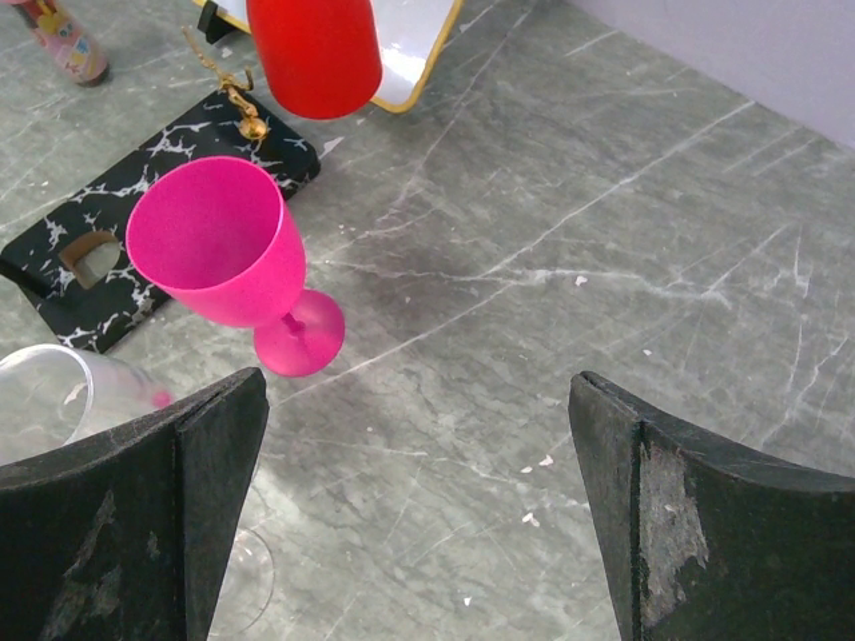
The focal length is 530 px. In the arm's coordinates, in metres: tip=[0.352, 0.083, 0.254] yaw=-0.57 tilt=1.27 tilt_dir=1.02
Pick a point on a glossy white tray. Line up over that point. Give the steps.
Glossy white tray: at (414, 27)
Spot straight below the gripper: (456, 471)
Gap right in the image ≈ -0.031 m
Gap up in the image ≈ 0.366 m
Image right, in the arm's axes = (cos(yaw), sin(yaw)) = (cos(-0.57), sin(-0.57)) = (0.842, -0.540)
Image up, in the arm's axes = (-sin(yaw), cos(yaw)) = (0.540, 0.842)
Move = gap right · image right + gap up · image up = -0.031 · (0.842, -0.540) + 0.366 · (0.540, 0.842) = (0.172, 0.325) m
New position = tip + move = (0.352, 0.083) + (0.172, 0.325) = (0.524, 0.408) m
Length of the move = √(0.172² + 0.325²) = 0.368 m
Lined up to begin with (within 0.02 m)? 0.368 ≥ 0.02, so no
